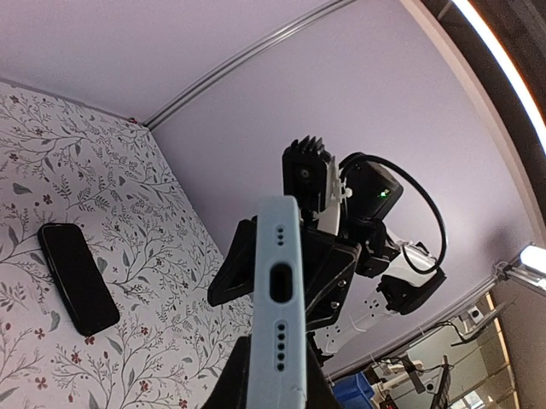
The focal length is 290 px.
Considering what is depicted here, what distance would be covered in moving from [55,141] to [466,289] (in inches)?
44.99

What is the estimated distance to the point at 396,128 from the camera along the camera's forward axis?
786 millimetres

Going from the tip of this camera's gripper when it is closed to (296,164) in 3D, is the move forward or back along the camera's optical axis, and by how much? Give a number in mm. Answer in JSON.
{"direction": "forward", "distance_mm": 114}

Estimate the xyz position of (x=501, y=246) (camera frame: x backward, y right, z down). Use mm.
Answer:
(-746, 765, 153)

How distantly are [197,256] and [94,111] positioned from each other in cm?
42.3

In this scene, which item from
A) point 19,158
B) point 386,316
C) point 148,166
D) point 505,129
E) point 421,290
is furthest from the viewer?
point 505,129

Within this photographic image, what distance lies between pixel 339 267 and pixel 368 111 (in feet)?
2.338

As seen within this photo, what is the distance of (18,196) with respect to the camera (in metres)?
0.278

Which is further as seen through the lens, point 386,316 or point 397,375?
point 397,375

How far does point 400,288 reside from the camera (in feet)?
1.666

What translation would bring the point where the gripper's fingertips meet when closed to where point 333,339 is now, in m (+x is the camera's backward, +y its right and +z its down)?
(-0.472, 0.134, 0.247)

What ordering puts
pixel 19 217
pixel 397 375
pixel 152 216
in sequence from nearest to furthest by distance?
pixel 19 217 < pixel 152 216 < pixel 397 375

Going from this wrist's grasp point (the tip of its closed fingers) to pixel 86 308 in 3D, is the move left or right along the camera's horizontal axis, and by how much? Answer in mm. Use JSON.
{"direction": "left", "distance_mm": 223}

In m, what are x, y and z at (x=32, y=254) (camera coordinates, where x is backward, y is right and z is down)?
(-0.263, -0.284, 0.064)

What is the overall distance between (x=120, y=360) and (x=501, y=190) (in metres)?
1.064

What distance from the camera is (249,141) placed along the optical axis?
0.837 metres

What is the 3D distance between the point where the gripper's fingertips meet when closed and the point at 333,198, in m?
0.165

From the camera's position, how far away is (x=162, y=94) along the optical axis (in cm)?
76.8

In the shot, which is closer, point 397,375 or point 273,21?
point 273,21

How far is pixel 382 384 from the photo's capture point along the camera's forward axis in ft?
3.998

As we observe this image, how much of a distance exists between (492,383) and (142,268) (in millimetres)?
5920

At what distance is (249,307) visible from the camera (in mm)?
763

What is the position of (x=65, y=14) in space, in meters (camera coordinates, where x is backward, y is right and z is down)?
(-0.320, -0.329, -0.298)

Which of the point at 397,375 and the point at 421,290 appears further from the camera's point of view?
the point at 397,375

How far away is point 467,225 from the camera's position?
2.514 feet

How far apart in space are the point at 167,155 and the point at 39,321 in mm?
696

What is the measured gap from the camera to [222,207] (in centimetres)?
84.8
